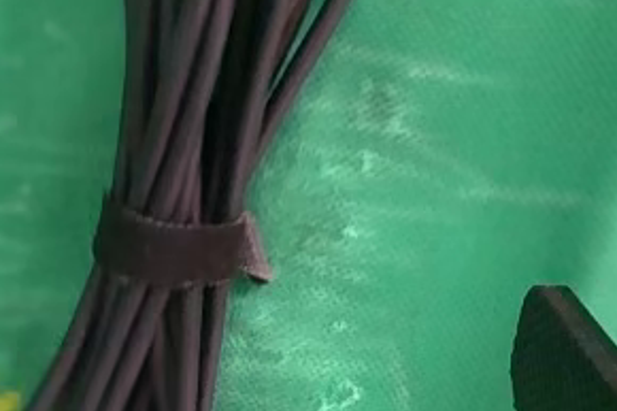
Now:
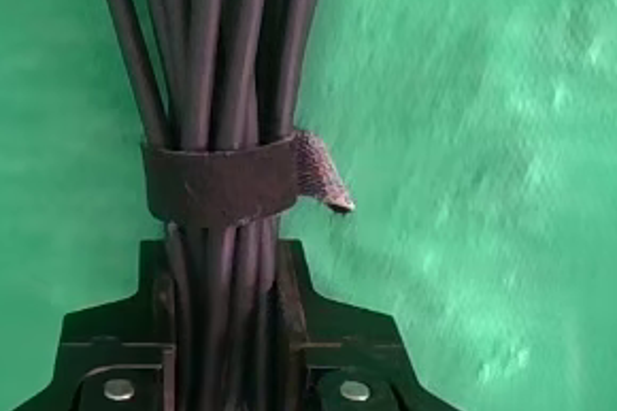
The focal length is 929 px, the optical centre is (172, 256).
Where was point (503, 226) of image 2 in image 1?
[330, 278]
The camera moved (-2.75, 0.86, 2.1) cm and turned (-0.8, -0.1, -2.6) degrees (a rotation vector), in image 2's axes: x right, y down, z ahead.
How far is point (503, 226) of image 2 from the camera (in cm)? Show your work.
Same point in image 1: (330, 278)
Lens distortion: small
Corrected for the turn = (330, 278) rotated by (0.8, 0.1, 2.6) degrees = (331, 272)
Disparity in x = 331 − 503 = -172 px
Pixels from centre = 331 − 172 = 159 px
Depth = (focal length × move right − pixels from centre × move ahead) / disparity = (929 × (-2.75) − 159 × 2.1) / (-172) = (-2554.75 − 333.9) / (-172) = -2888.65 / (-172) = 16.8 cm
